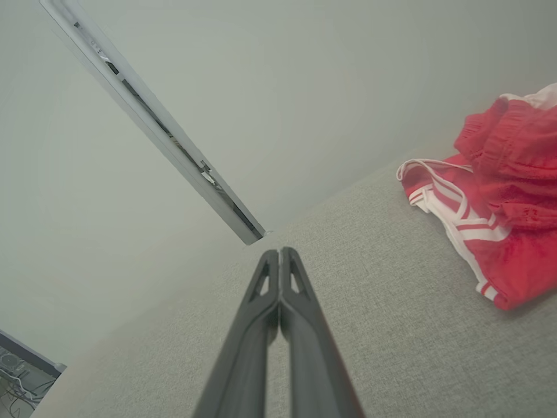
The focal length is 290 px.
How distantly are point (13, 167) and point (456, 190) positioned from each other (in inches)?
38.17

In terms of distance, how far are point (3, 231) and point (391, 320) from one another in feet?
3.503

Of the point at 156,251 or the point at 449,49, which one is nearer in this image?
the point at 449,49

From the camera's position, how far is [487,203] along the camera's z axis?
22.1 centimetres

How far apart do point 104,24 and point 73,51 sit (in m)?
0.090

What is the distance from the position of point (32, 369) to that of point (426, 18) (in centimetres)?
206.8

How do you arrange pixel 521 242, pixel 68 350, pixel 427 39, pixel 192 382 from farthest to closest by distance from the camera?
1. pixel 68 350
2. pixel 427 39
3. pixel 192 382
4. pixel 521 242

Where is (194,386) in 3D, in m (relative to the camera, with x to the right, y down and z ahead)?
(-0.087, 0.185, 0.281)

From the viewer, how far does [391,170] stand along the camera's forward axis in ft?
1.370

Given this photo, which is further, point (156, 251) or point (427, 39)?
point (156, 251)

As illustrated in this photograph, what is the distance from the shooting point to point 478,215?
0.706 feet

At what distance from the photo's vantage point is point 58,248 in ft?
2.716

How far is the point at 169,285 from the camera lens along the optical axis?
0.887 m

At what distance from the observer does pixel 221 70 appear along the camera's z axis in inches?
25.17

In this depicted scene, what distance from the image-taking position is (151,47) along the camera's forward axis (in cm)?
62.2

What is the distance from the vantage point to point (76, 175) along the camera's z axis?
2.411 feet

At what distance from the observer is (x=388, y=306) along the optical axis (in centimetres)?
22.4

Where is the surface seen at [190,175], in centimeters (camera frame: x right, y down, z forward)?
(-22.7, -8.5, 73.9)

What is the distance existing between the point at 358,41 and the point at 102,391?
77.0cm

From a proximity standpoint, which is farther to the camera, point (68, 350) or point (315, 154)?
point (68, 350)

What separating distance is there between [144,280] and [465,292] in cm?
89.0

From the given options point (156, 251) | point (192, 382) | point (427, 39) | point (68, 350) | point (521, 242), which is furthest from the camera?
point (68, 350)

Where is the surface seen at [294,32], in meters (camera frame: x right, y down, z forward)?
(0.032, -0.356, 0.606)
